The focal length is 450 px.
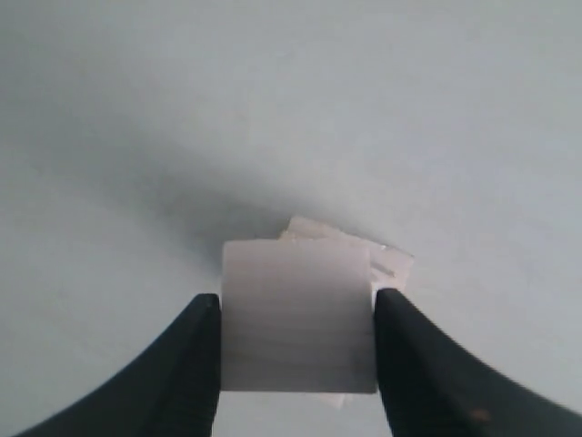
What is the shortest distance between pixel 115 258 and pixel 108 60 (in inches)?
7.29

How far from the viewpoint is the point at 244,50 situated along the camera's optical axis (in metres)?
0.396

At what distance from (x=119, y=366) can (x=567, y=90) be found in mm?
425

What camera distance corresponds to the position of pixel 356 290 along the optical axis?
0.118 m

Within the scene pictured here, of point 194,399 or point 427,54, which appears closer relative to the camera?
point 194,399

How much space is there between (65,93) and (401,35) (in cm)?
31.4

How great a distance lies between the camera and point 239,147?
0.389 metres

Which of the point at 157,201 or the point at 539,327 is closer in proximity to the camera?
the point at 539,327

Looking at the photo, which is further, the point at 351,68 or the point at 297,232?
the point at 351,68

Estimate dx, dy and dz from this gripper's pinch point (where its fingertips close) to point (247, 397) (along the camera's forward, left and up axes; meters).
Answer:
(0.246, 0.035, -0.126)

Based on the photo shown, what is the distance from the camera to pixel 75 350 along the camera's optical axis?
0.406 m

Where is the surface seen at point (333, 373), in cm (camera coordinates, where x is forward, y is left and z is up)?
(11.4, -1.1, -4.4)

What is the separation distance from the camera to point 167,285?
392mm

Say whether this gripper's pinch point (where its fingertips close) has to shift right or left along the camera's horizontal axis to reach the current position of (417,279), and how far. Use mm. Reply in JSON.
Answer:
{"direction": "right", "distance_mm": 97}

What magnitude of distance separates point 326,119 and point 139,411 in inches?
12.82

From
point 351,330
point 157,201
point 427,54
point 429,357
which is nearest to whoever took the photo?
point 429,357

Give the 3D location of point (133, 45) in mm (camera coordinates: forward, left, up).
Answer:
(421, 146, 144)

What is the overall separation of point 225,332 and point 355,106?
11.19 inches

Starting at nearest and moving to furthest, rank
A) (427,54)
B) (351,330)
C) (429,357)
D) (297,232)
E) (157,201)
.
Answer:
(429,357)
(351,330)
(297,232)
(427,54)
(157,201)

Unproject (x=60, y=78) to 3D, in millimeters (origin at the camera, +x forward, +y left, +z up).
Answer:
(436, 221, 117)

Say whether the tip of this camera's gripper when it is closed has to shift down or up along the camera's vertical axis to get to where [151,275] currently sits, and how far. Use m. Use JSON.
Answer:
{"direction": "down", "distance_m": 0.032}

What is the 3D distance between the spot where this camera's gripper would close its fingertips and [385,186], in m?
0.253

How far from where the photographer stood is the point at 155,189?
403 millimetres

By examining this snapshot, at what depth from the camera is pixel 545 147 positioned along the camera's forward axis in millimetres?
335

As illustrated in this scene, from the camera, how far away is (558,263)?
32.5 cm

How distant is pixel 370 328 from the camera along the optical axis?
0.381 ft

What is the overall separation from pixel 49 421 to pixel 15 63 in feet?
1.581
